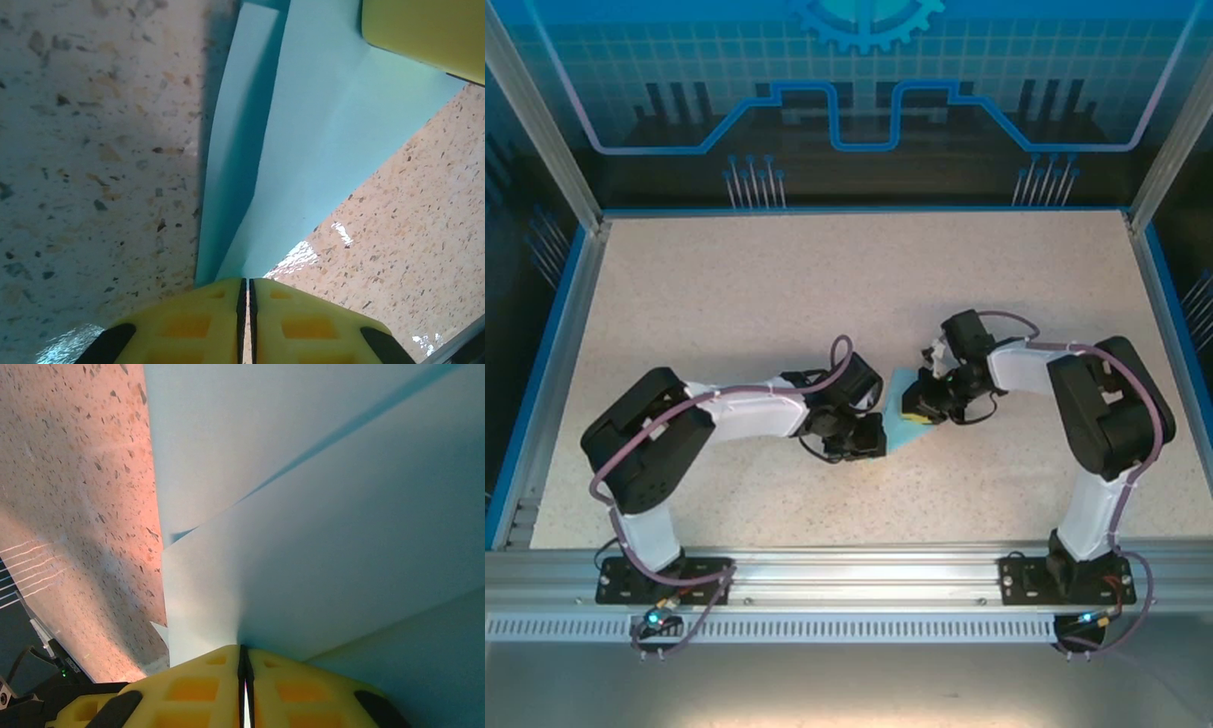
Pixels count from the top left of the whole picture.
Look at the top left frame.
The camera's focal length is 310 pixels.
the folded light-blue paper at 315,147 camera range: 91 millimeters
the spot at pixel 183,122 camera range: 69 millimeters
the spot at pixel 229,48 camera range: 67 millimeters
the spot at pixel 116,185 camera range: 67 millimeters
the spot at pixel 100,181 camera range: 65 millimeters
the spot at pixel 467,116 camera range: 123 millimeters
the spot at pixel 165,313 distance from viewpoint: 68 millimeters
